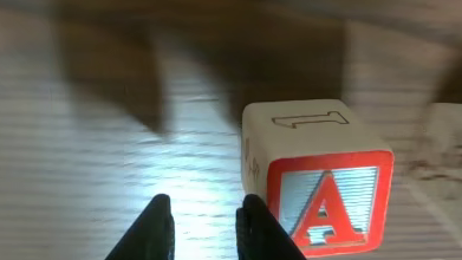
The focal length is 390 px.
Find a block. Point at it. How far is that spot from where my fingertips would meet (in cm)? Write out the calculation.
Where the fingertips would meet: pixel (198, 216), depth ≈ 9.5 cm
Block: pixel (316, 161), depth ≈ 8.6 cm
Ahead = object depth − fingertip depth = 8.6 − 9.5 = -0.9 cm
Right of the fingertips ≈ 2.6 cm
Down from the fingertips ≈ -1.6 cm
Straight-line distance = √(ahead² + right² + down²) = √((-0.9)² + 2.6² + (-1.6)²) = 3.2 cm
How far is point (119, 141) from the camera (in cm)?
11.3
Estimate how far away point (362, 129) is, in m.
0.096
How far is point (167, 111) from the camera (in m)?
0.111
